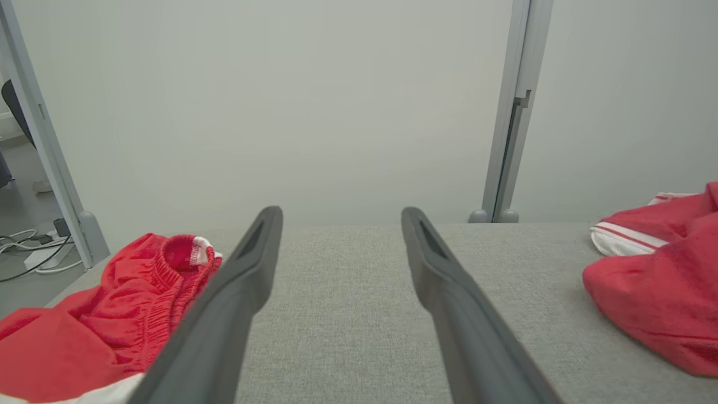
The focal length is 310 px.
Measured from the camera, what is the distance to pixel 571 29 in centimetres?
56.3

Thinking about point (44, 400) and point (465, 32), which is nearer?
point (44, 400)

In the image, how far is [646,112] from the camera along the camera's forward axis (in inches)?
24.45

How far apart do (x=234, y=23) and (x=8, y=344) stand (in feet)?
1.858

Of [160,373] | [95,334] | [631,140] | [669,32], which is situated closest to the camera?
[160,373]

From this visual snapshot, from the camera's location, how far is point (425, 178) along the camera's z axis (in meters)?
0.696

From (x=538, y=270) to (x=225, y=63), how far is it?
0.629 metres

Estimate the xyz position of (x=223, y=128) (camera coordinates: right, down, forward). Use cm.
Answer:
(-28.8, -15.6, 65.8)

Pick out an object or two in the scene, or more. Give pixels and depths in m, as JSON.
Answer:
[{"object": "garment", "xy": [683, 293], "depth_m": 0.204}]

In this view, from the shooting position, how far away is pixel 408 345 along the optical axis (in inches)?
9.63

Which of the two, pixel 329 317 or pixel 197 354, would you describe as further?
pixel 329 317

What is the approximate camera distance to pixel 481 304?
7.1cm

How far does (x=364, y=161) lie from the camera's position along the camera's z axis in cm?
68.2

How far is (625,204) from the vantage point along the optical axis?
70.5 centimetres

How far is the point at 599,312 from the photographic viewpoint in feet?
0.872

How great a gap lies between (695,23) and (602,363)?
0.710m

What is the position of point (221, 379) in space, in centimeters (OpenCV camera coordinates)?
(-2.7, 3.5, 6.1)

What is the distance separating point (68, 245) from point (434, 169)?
125.6cm
